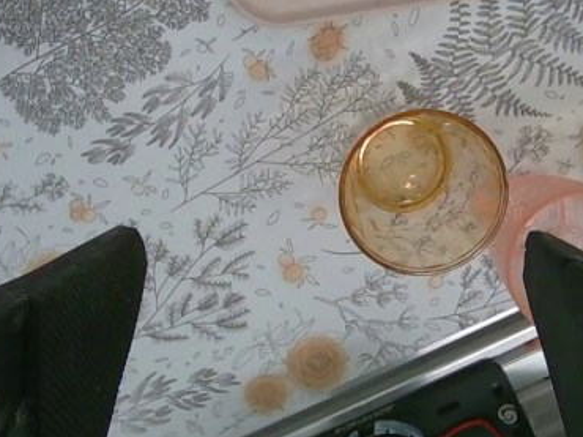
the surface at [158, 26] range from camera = 37.1 cm
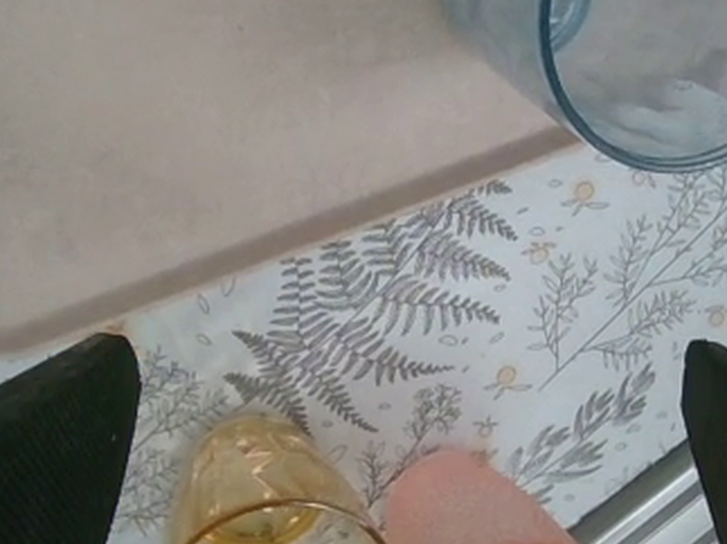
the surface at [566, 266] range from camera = 38.8 cm
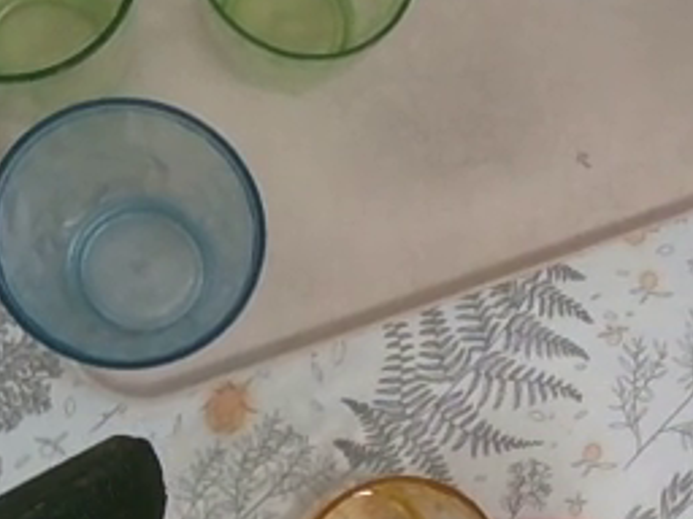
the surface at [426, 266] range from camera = 49.0 cm
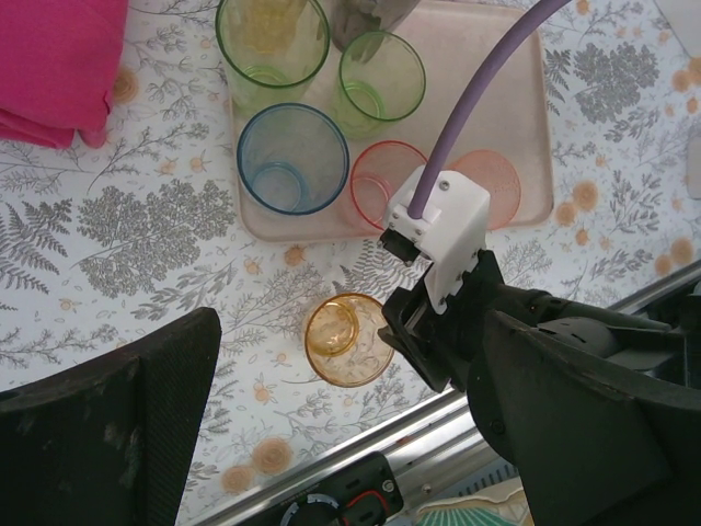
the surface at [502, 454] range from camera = 17.8 cm
